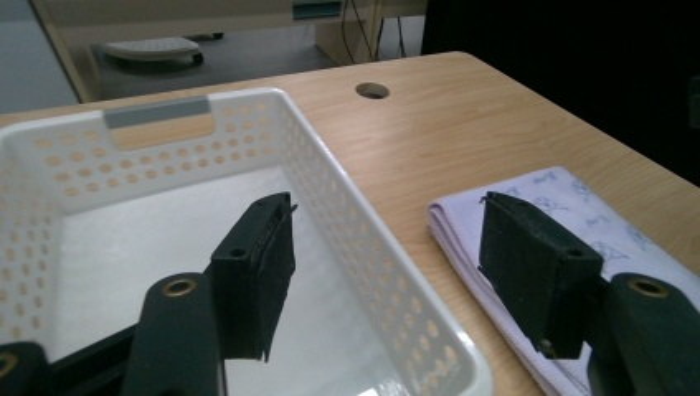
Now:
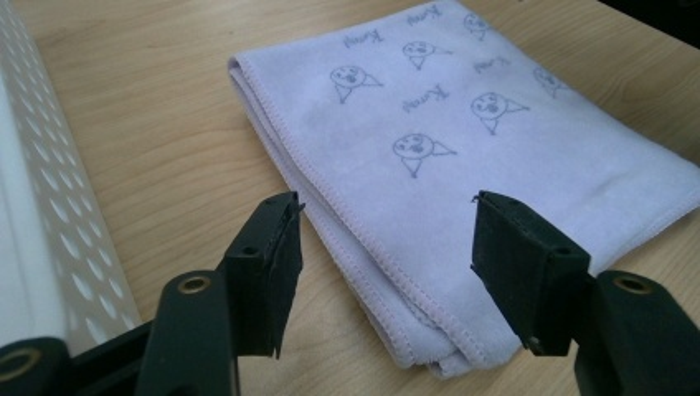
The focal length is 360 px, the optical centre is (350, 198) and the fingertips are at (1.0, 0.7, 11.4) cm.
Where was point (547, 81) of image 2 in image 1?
[636, 236]
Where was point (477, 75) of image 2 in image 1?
[589, 228]
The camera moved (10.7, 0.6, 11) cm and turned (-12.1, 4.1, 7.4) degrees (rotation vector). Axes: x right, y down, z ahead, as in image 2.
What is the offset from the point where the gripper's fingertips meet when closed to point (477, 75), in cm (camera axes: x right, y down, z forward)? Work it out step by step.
In image 1: (589, 228)
Lens distortion: small
Without the rotation = (589, 228) rotated by (12.1, -4.1, -7.4) degrees = (553, 124)
Shift in x = 553 - 477 = 76 px
Pixels from centre = 553 - 350 = 203 px
Depth = (focal length · move right - pixels from centre · move ahead) / shift = (360 · 10.7 - 203 · 11) / 76 = (3852 - 2233) / 76 = 1619 / 76 = 21.3 cm
Right of the camera = (x - centre x) · depth / focal length = (477 - 350) · 21.3 / 360 = 7.5 cm
Down from the camera = (y - centre y) · depth / focal length = (75 - 198) · 21.3 / 360 = -7.3 cm
Offset = (right, down, depth) - fingertips = (7.5, -7.3, 21.3) - (1.0, 0.7, 11.4) = (6.5, -8.0, 9.9) cm
If I closed now, would that point be between the fingertips? no
